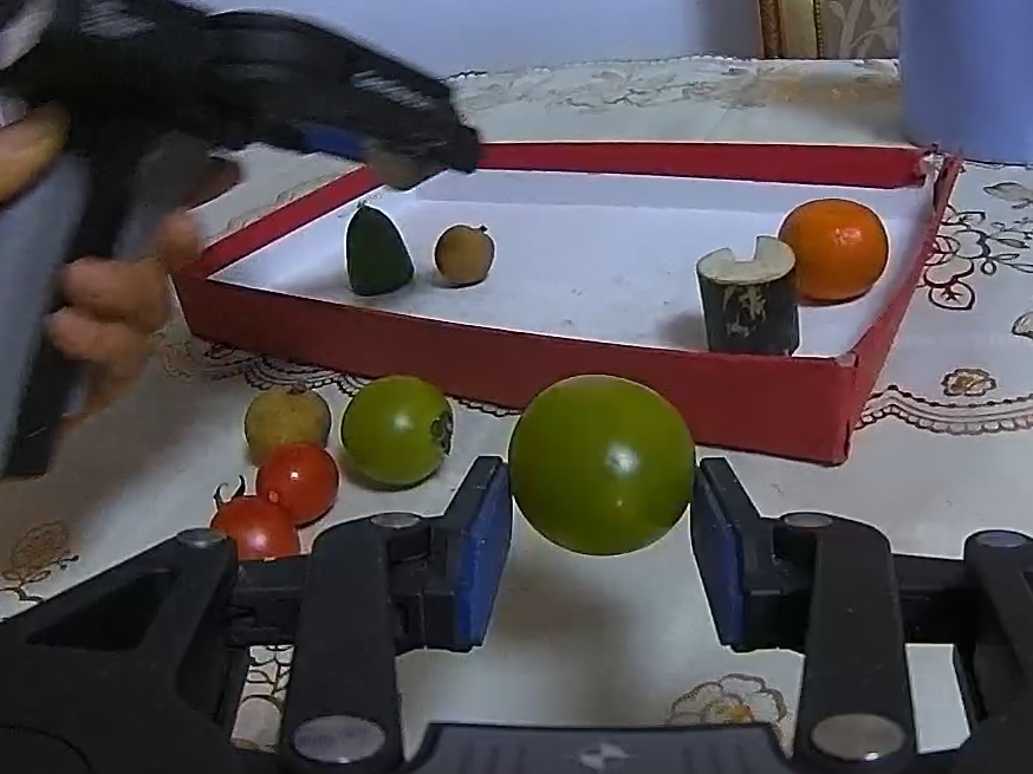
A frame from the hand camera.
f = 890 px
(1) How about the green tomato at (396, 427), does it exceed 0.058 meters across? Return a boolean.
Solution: false
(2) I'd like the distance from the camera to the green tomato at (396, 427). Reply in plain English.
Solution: The green tomato at (396, 427) sits 0.258 meters from the camera.
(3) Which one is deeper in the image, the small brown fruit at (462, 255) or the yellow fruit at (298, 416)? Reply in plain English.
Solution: Given the yellow fruit at (298, 416) and the small brown fruit at (462, 255), the farther one from the lens is the small brown fruit.
